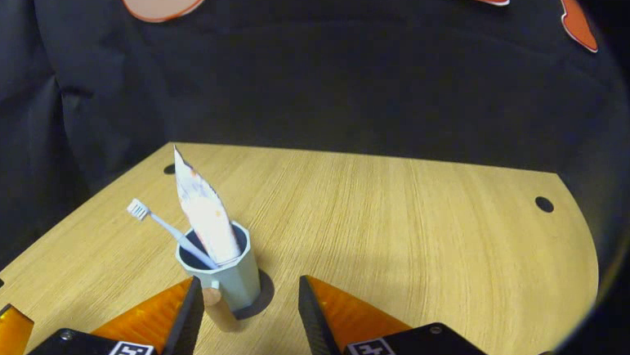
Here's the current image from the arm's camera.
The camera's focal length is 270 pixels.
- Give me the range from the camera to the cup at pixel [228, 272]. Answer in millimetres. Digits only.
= 195
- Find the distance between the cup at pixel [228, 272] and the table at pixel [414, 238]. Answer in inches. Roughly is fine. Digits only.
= 10
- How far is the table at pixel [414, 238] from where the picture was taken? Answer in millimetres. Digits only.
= 343
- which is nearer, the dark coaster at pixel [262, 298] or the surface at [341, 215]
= dark coaster at pixel [262, 298]
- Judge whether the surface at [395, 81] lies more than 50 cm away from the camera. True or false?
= false
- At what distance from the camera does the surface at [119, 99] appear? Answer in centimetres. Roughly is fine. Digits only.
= 46
